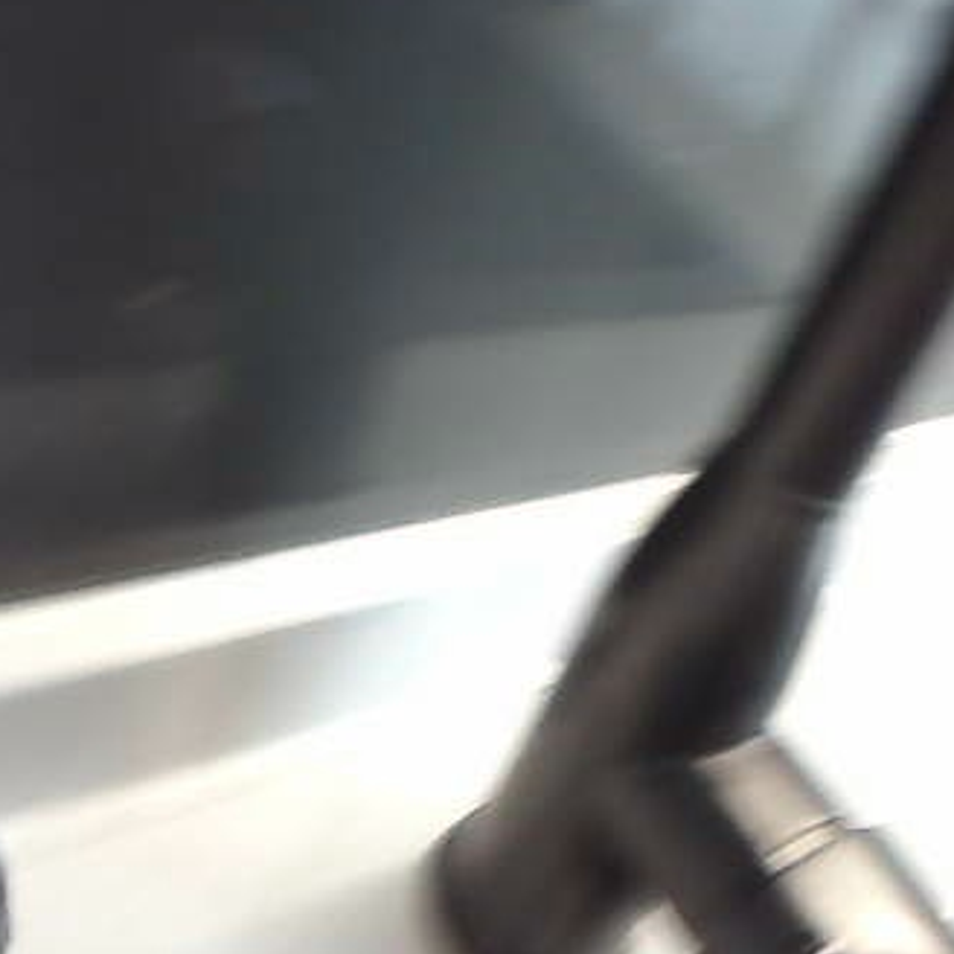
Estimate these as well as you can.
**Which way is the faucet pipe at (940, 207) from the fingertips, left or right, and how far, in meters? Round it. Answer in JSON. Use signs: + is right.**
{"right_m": 0.05}

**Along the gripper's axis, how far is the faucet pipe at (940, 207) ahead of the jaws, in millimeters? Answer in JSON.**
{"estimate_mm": 98}

